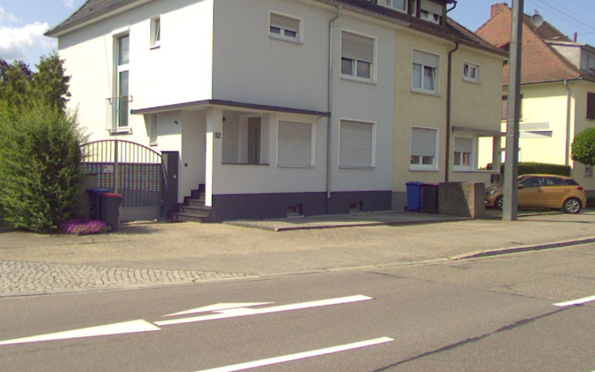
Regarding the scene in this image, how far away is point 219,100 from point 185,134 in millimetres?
2010

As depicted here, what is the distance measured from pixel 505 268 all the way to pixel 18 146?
10.2m

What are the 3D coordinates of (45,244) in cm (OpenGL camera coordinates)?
(-487, -110, -1078)

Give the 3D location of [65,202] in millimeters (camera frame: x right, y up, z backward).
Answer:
(-5140, -370, -12431)

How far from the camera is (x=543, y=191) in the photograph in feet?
82.3

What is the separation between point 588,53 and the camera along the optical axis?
37.8 metres

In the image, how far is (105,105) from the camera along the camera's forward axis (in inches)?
781

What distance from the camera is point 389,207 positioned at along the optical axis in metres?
22.2

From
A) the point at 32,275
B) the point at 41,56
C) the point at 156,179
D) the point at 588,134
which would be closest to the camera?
the point at 32,275

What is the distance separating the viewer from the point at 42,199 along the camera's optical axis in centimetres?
1225

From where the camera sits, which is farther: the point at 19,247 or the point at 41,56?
the point at 41,56

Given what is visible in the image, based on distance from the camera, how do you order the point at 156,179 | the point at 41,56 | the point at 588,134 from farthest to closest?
1. the point at 588,134
2. the point at 156,179
3. the point at 41,56

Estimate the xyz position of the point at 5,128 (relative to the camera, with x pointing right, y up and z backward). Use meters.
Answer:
(-6.80, 1.29, -12.84)

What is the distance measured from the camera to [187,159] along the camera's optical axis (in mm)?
17025

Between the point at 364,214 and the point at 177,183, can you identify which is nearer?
the point at 177,183

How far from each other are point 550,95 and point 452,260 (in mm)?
27499

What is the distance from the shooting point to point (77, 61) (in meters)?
21.3

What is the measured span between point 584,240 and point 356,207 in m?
7.26

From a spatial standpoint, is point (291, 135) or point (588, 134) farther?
point (588, 134)

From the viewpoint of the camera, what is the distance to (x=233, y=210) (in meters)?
16.5

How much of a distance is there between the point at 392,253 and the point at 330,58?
8.97m

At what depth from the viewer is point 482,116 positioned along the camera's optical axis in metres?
27.1

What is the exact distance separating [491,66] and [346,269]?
65.9ft
